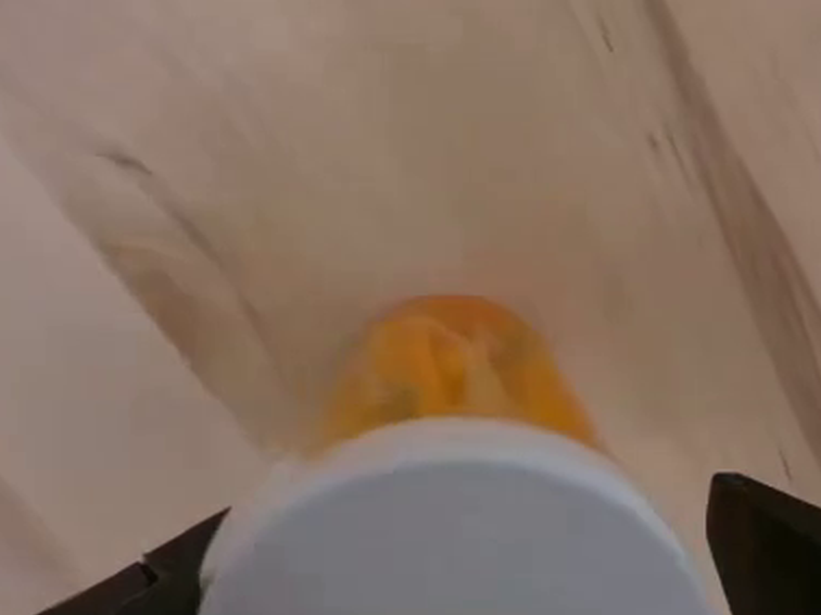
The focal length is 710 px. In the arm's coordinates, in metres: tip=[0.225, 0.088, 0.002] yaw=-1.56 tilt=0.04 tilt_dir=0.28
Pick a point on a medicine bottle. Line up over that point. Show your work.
Medicine bottle: pixel (452, 559)
Going straight down, the gripper lands at: (525, 499)
Gap right in the picture ≈ -0.011 m
Gap up in the picture ≈ 0.017 m (measured in the arm's xy plane; from this camera angle, the point appears below the landing spot)
Picture right, in the arm's axes = (cos(yaw), sin(yaw)) = (cos(-1.56), sin(-1.56)) = (0.011, -1.000)
Picture up, in the arm's axes = (-sin(yaw), cos(yaw)) = (1.000, 0.011)
Move = gap right × picture right + gap up × picture up = -0.011 × (0.011, -1.000) + 0.017 × (1.000, 0.011) = (0.017, 0.011) m
Goal = tip + move = (0.225, 0.088) + (0.017, 0.011) = (0.242, 0.099) m
Length of the move = √(0.017² + 0.011²) = 0.02025 m
Lined up already (within 0.02 m)? 0.02025 ≥ 0.02, so no
